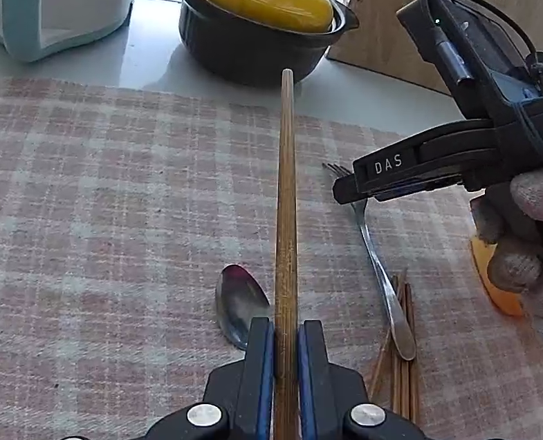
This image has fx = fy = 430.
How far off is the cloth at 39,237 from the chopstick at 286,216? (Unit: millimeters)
174 mm
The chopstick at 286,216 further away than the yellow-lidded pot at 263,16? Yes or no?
no
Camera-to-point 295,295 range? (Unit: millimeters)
126 mm
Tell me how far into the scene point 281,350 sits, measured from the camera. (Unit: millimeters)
116 mm
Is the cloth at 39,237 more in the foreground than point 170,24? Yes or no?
yes
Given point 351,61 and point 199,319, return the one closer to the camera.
point 199,319
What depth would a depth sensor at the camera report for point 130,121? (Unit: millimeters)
317 mm
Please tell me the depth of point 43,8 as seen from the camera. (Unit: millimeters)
276 mm
